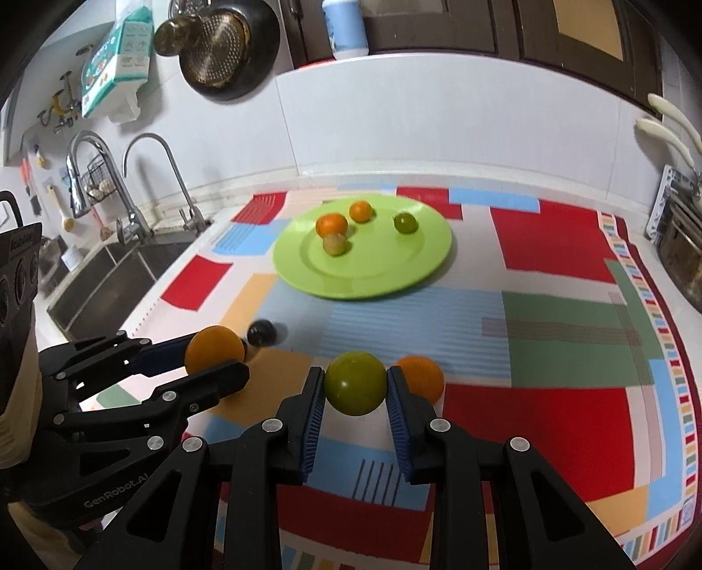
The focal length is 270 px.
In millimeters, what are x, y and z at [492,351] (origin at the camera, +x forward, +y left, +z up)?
(207, -117, -43)

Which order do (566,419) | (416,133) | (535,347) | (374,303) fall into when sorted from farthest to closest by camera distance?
(416,133) > (374,303) > (535,347) > (566,419)

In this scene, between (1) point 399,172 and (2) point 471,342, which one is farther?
(1) point 399,172

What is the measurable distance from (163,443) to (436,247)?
29.3 centimetres

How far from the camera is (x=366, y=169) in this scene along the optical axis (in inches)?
16.83

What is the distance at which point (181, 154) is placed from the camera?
47.0 centimetres

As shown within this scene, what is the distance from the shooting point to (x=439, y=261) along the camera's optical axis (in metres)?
0.266

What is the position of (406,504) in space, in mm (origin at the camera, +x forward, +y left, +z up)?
(137, -33, -131)

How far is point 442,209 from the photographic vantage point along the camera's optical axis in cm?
37.6

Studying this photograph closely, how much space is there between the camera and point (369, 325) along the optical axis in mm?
247

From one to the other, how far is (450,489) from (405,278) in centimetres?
22.3

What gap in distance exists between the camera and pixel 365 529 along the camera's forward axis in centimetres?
12.8

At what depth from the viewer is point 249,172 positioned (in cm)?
48.5

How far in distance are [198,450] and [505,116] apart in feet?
1.581

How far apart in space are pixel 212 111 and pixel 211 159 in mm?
118

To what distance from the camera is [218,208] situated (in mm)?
547

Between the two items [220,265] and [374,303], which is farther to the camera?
[220,265]

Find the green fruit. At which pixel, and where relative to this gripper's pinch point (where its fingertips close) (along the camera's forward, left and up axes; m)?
(356, 382), offset (-0.022, 0.001, 0.004)
